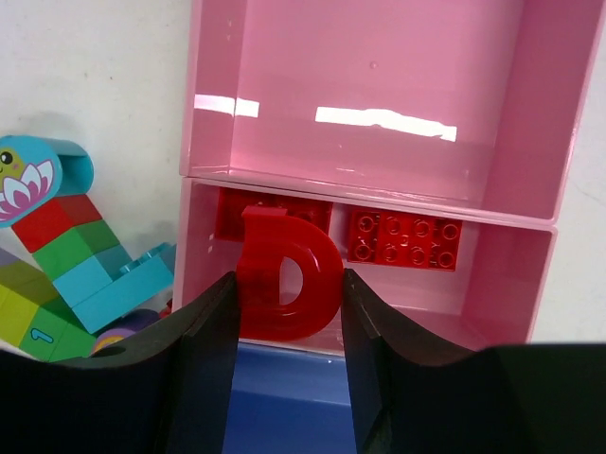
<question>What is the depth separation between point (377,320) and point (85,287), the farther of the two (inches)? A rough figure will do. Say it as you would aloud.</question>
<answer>Five inches</answer>
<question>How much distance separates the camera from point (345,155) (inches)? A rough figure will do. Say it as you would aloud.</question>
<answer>Nine inches</answer>
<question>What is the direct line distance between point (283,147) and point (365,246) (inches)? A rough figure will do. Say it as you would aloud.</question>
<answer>Three inches</answer>
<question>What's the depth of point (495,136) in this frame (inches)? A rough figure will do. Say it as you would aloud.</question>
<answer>Nine inches</answer>
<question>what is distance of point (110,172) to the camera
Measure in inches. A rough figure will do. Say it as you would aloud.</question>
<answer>Nine inches</answer>
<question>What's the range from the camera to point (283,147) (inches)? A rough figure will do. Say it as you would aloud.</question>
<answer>Nine inches</answer>
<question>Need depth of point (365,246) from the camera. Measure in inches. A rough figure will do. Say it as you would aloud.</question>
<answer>Nine inches</answer>
